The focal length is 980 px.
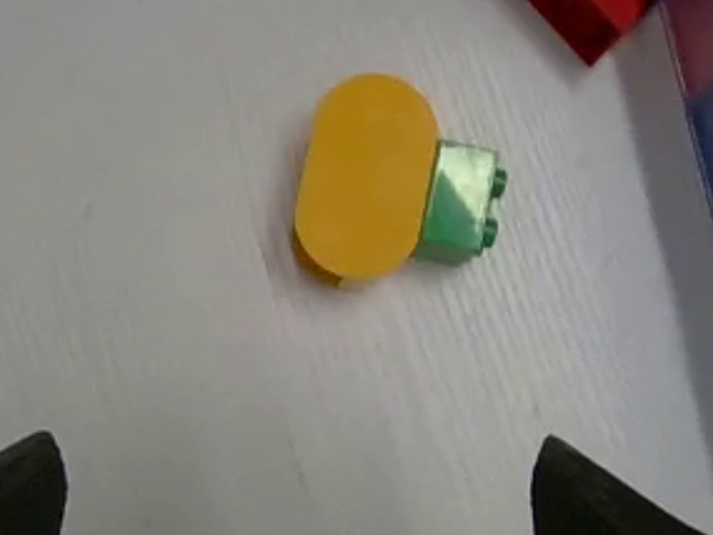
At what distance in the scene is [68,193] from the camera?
1.051ft

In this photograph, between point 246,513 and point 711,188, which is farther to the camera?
point 711,188

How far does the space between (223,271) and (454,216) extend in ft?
0.25

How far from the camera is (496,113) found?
340 mm

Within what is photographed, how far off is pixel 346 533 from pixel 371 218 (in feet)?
0.34

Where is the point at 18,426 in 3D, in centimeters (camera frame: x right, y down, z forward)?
(-10.8, 5.1, 30.8)

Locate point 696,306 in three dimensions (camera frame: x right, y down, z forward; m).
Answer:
(0.116, 0.014, 0.337)

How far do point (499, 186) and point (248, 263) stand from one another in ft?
0.28

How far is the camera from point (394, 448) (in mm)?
319

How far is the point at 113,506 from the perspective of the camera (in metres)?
0.31

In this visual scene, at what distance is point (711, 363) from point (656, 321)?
0.079ft

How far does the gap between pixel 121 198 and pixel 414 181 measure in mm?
97

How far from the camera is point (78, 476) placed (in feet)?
1.01

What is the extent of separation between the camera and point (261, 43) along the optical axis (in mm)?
335

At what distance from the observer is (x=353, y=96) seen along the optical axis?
0.994 feet

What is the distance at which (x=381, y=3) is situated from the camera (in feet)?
1.12

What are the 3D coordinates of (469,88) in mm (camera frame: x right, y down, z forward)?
(38, -60, 340)

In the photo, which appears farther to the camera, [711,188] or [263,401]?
[711,188]

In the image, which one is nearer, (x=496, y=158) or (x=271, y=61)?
(x=496, y=158)

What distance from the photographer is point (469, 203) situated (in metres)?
0.30

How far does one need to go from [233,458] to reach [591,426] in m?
0.12
